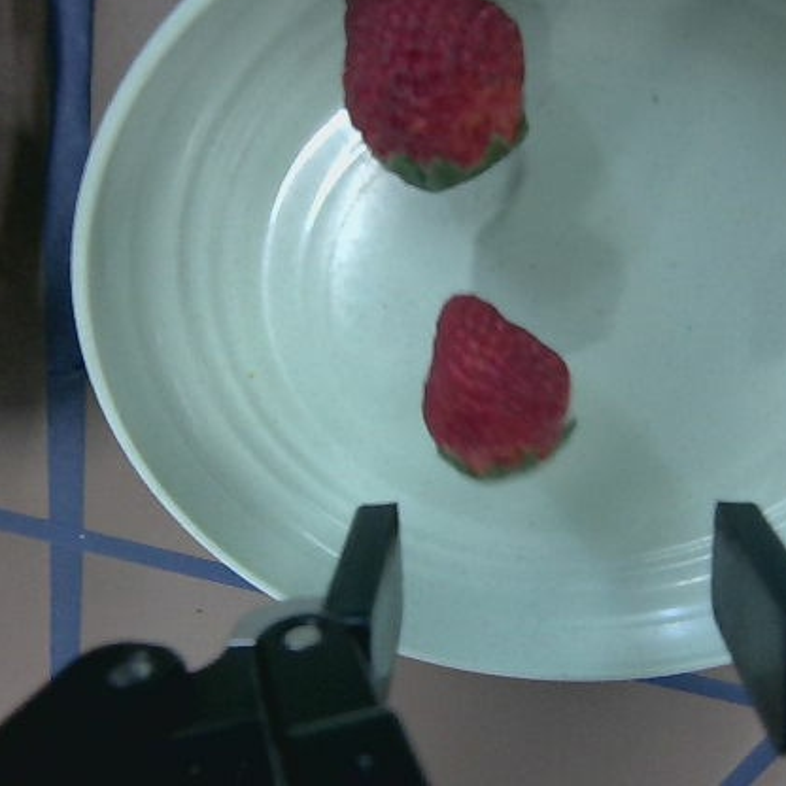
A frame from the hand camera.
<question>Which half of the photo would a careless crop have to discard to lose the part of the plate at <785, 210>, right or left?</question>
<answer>Right.</answer>
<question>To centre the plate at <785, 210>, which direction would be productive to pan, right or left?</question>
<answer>Right.</answer>
